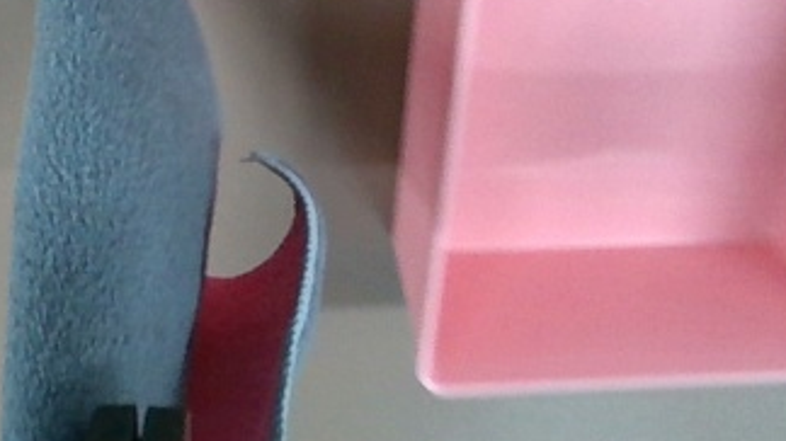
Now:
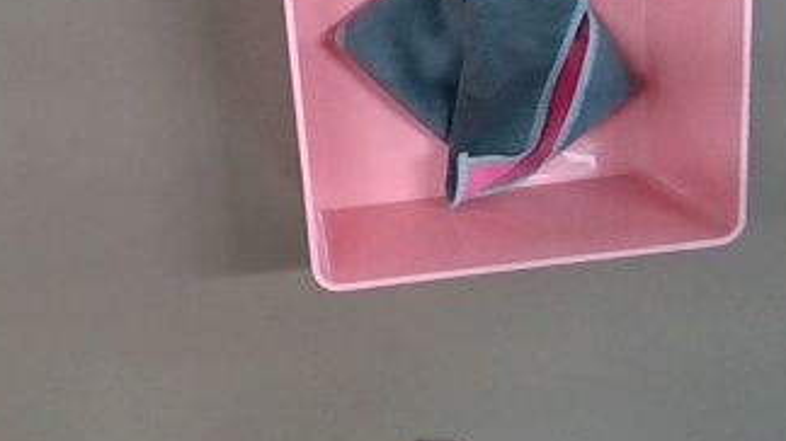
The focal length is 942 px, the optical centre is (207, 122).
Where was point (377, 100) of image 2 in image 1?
[496, 138]
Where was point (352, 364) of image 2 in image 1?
[407, 407]
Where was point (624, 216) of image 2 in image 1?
[766, 313]
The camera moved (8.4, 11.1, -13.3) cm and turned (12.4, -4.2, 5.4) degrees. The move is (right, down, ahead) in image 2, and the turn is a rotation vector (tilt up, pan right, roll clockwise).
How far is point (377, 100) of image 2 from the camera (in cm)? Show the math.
In image 1: (496, 138)
Lens distortion: small
Without the rotation = (496, 138) rotated by (-12.4, 4.2, -5.4) degrees = (592, 316)
Parallax in y = 316 - 100 = 216 px
Pixels from centre = 316 - 122 = 194 px
Depth = (focal length * move down - pixels from centre * move ahead) / parallax = (942 * 11.1 - 194 * (-13.3)) / 216 = (10456.2 - (-2580.2)) / 216 = 13036.4 / 216 = 60.4 cm
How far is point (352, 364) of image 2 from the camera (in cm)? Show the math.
In image 1: (407, 407)
Lens distortion: small
Without the rotation = (407, 407) rotated by (-12.4, 4.2, -5.4) degrees = (543, 631)
Parallax in y = 631 - 364 = 267 px
Pixels from centre = 631 - 122 = 509 px
Depth = (focal length * move down - pixels from centre * move ahead) / parallax = (942 * 11.1 - 509 * (-13.3)) / 267 = (10456.2 - (-6769.7)) / 267 = 17225.9 / 267 = 64.5 cm
